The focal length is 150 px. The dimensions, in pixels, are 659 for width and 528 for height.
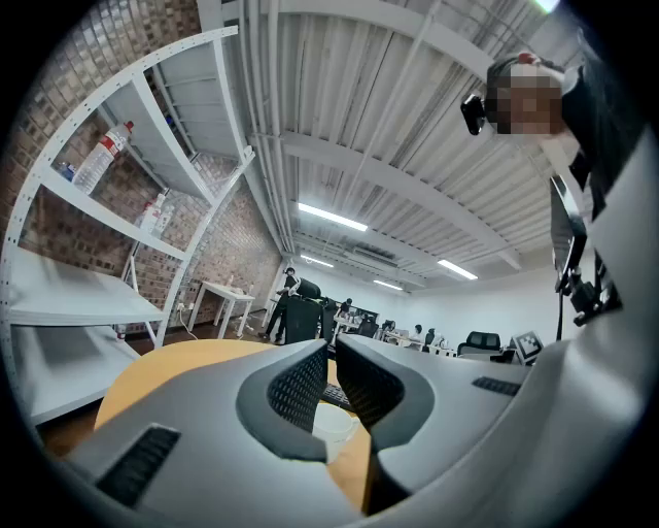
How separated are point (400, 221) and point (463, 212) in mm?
1125

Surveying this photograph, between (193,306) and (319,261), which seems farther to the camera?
(319,261)

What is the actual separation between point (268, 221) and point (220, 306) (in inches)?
76.62

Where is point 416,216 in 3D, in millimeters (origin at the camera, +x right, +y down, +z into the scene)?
(1462, -832, 2438)

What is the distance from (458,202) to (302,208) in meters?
2.365

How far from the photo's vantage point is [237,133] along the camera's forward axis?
733 mm

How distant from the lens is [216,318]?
7.240 feet

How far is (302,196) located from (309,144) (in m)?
1.322

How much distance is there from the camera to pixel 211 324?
6.896ft

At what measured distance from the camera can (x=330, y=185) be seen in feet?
7.924

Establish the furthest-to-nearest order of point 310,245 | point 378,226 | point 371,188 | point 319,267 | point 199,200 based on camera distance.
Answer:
point 319,267, point 310,245, point 378,226, point 371,188, point 199,200

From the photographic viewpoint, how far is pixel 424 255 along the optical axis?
336.6 cm

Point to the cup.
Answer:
(336,423)

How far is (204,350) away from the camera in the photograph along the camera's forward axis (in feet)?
1.303

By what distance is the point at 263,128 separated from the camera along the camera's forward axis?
1271mm

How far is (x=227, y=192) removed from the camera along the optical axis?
93.7 centimetres

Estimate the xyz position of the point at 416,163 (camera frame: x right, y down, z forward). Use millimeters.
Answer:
(1046, -1247, 1590)

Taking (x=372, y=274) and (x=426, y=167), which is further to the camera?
(x=372, y=274)
